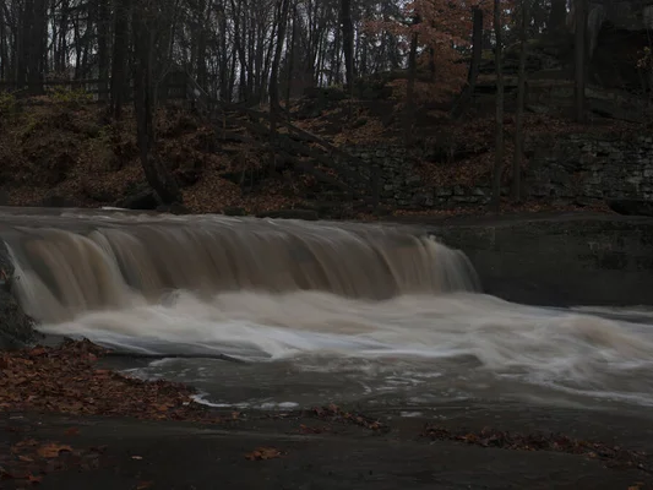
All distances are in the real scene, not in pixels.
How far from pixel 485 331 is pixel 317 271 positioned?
3.97 meters

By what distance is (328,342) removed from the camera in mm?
10328

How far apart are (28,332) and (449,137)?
1927 cm

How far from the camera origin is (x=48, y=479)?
390cm

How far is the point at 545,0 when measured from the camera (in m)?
38.9

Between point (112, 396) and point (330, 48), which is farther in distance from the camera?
point (330, 48)

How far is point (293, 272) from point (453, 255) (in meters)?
4.18

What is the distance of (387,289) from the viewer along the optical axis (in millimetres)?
15045

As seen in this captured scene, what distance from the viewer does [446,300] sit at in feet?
49.0

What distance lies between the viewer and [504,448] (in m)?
5.19

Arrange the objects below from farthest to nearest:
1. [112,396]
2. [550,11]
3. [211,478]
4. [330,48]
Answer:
1. [330,48]
2. [550,11]
3. [112,396]
4. [211,478]

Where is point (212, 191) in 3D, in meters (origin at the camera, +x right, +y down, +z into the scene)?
(-3.81, -1.78, 24.16)

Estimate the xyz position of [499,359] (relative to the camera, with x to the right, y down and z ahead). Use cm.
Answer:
(230, 153, 966)

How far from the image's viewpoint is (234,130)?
26.8 metres

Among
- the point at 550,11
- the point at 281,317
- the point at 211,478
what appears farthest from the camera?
the point at 550,11

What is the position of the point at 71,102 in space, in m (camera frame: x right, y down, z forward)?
(-10.49, -5.87, 29.72)

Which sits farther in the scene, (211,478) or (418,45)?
(418,45)

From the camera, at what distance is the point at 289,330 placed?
437 inches

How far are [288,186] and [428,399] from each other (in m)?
17.6

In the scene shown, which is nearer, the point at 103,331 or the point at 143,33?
the point at 103,331

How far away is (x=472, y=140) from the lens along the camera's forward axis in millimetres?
25663

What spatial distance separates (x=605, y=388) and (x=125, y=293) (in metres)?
7.18

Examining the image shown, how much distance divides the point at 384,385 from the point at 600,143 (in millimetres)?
18500
